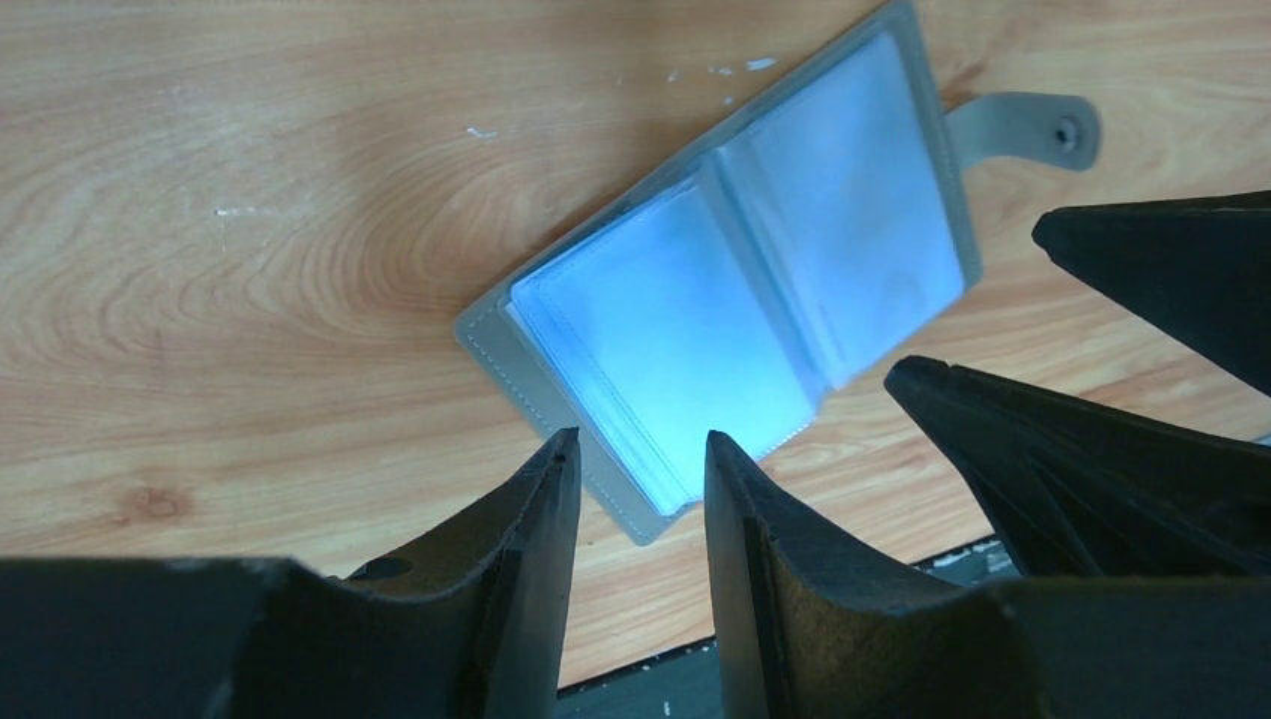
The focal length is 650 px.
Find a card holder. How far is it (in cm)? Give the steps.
Location: (778, 255)
Endpoints: (545, 433), (1000, 100)
Span in the image = √((1000 - 545)² + (433 - 100)²) = 564 px
True span ≈ 18.1 cm
Depth = focal length × true span / span in the image = 650 × 18.1 / 564 = 20.9 cm
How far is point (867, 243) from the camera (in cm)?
20.5
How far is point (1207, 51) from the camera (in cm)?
24.0
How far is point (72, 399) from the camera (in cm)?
14.8
